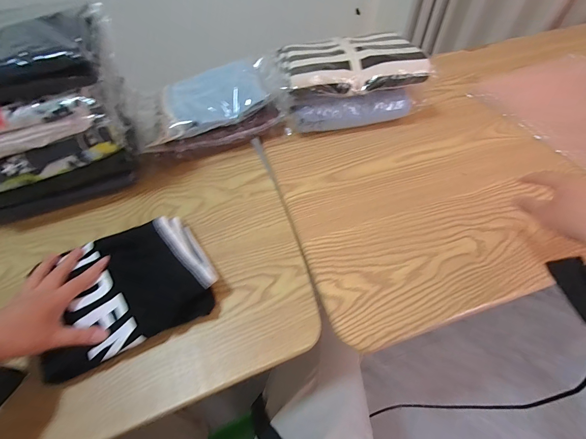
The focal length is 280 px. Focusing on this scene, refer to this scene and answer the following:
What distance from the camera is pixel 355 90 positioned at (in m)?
0.50

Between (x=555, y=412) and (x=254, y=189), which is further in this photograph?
(x=555, y=412)

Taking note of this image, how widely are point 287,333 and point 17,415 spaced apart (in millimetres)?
316

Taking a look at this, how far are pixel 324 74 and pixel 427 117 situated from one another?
0.794 ft

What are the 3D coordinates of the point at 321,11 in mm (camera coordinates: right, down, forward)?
(197, -1430, 1949)

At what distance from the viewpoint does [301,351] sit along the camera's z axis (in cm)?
35.3

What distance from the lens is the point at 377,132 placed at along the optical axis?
0.56 metres

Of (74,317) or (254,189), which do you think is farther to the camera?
(254,189)

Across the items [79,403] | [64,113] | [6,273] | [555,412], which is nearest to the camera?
[79,403]

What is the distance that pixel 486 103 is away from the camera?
62.2cm

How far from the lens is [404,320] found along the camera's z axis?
0.36 m

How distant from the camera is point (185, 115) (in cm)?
49.5

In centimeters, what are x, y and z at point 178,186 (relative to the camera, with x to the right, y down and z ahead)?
(-20.3, -5.9, 50.3)

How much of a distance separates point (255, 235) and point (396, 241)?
0.702 ft

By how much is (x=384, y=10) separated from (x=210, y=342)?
2.31 metres

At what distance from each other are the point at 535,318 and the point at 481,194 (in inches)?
33.27

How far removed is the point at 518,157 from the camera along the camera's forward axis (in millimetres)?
507

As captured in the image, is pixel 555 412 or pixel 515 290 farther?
pixel 555 412

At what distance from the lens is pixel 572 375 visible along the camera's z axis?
893 millimetres

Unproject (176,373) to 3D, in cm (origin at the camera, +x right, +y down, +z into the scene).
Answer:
(-13.9, 18.4, 34.0)

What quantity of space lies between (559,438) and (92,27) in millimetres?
1477

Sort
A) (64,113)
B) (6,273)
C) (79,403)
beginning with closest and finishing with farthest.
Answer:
1. (79,403)
2. (64,113)
3. (6,273)

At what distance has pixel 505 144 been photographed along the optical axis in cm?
53.0
